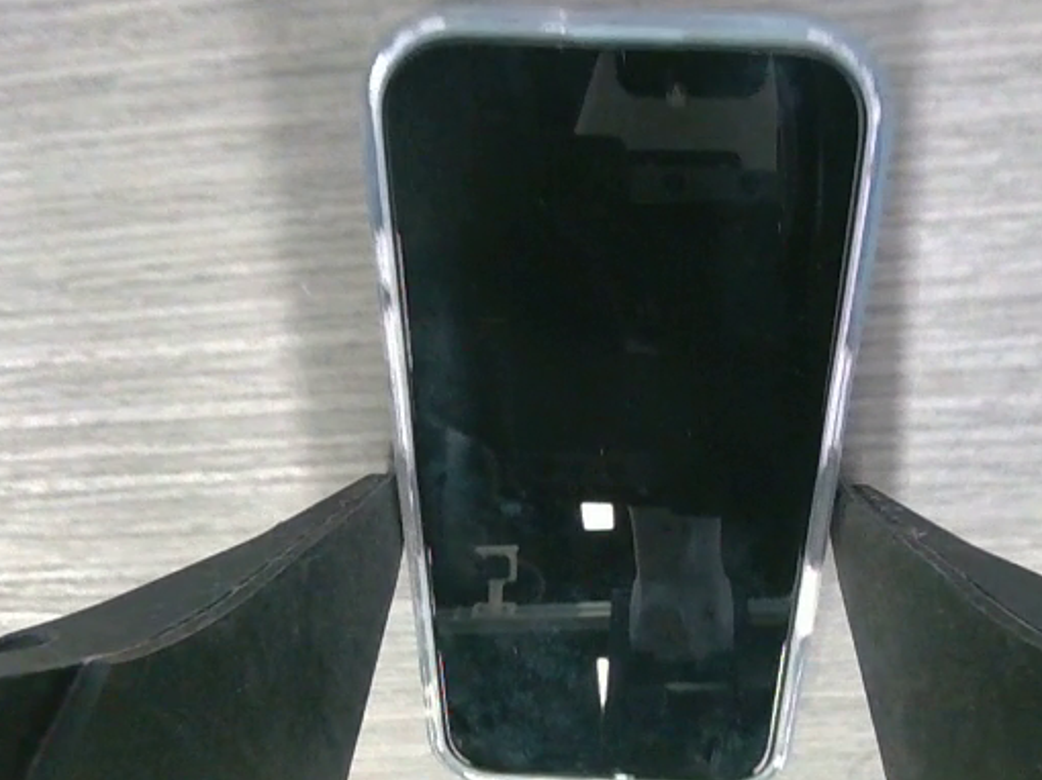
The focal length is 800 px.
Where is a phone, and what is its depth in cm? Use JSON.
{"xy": [622, 201], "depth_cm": 12.0}
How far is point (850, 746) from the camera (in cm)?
17.8
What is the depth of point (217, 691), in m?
0.08
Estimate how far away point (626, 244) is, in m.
0.12
